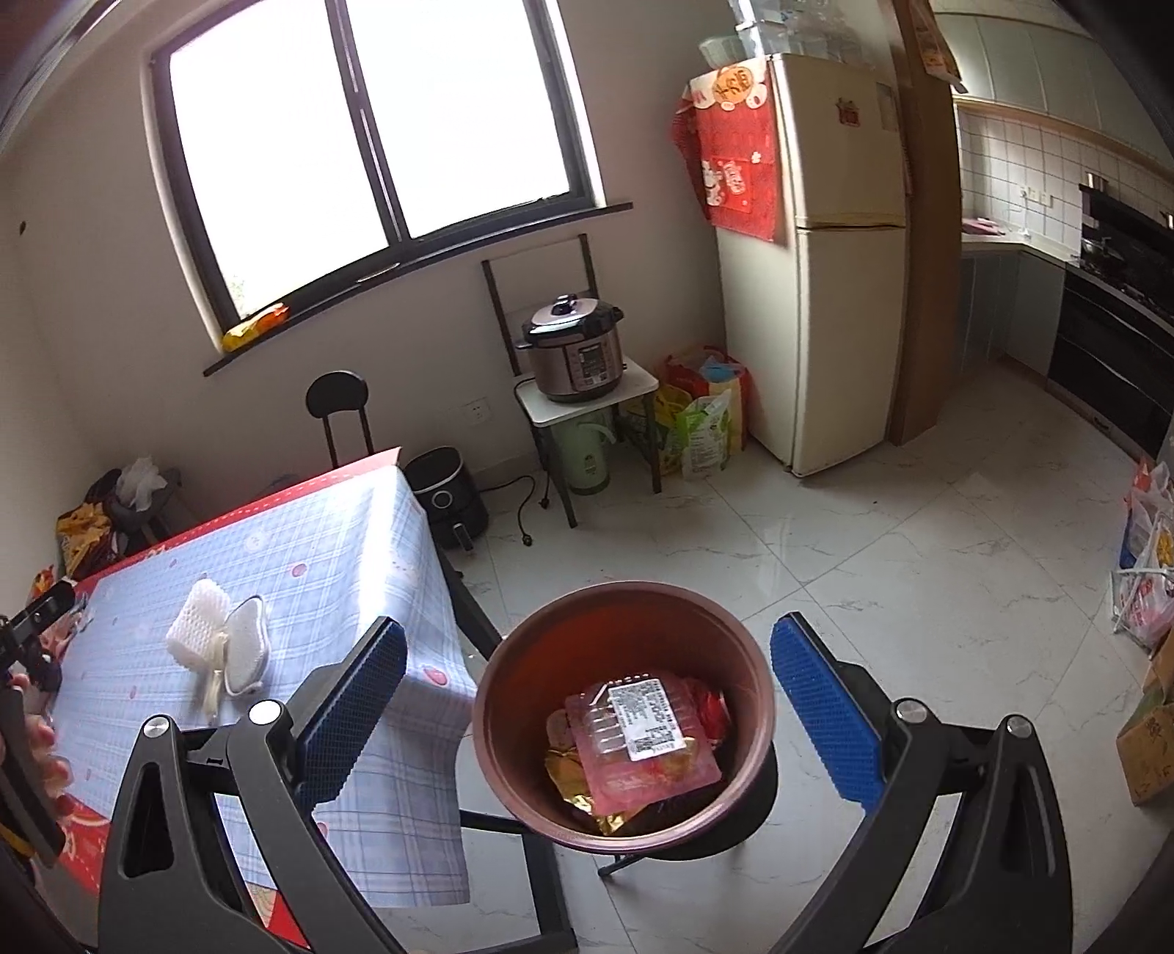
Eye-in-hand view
Question: Compute the position of the pressure cooker relative to the camera in mm. Axis convention: x right, y down, z forward.
Answer: (-40, -392, 1148)

